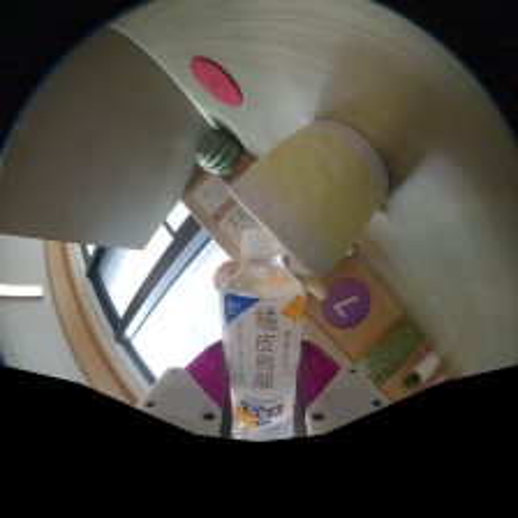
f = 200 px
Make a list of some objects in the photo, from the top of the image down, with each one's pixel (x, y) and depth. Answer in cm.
- white power socket: [211, 195], 49.4 cm
- white power socket: [237, 218], 47.4 cm
- purple round disc: [348, 301], 41.3 cm
- green pineapple toy: [380, 364], 31.7 cm

